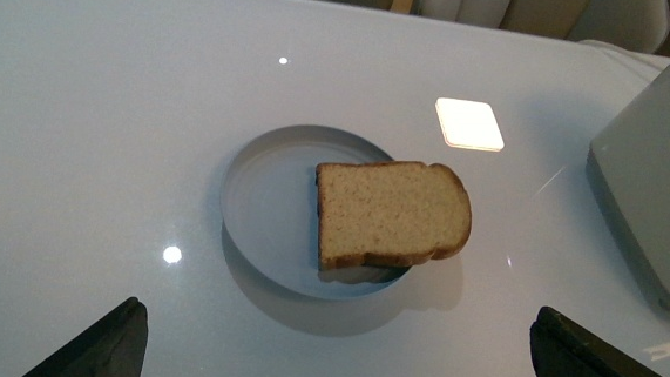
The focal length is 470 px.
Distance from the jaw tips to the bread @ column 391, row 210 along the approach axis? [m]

About 0.308 metres, forward only.

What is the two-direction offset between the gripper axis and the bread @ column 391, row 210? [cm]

The gripper should go 8.3 centimetres right and 14.4 centimetres down.

